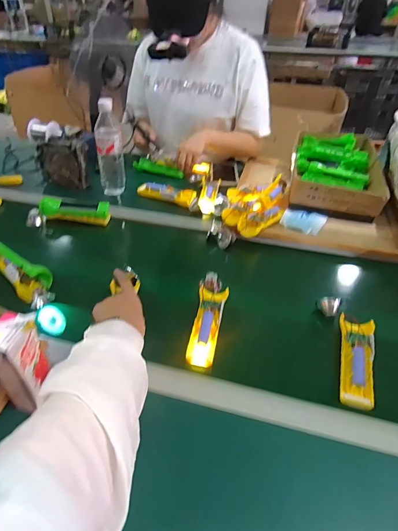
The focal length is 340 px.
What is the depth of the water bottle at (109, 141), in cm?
88.3
